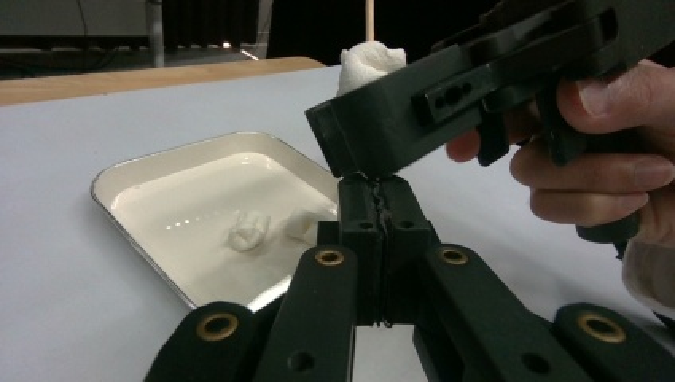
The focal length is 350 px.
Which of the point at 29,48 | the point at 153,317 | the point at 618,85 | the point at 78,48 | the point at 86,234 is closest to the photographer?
the point at 618,85

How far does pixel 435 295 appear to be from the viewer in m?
0.065

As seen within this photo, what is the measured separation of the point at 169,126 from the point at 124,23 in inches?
61.80

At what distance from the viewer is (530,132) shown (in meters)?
0.153

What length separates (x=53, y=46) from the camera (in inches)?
64.84

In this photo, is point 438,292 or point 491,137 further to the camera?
point 491,137

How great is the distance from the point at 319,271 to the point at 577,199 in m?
0.127

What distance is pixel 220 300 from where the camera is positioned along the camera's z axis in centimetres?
19.0

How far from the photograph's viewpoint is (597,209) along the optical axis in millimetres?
137

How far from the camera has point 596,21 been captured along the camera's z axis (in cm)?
9.1

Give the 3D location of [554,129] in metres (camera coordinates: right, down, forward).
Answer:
(0.072, -0.020, 0.113)

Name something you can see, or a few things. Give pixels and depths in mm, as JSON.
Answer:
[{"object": "shallow white metal tray", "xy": [150, 164], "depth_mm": 247}]

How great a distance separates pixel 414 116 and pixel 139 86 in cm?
41.3

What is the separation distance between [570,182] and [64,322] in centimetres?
23.5

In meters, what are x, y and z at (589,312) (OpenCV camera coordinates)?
(0.043, 0.021, 0.058)

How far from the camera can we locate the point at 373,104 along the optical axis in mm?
90

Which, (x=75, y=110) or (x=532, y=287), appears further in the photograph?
(x=75, y=110)

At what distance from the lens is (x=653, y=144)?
0.442 ft
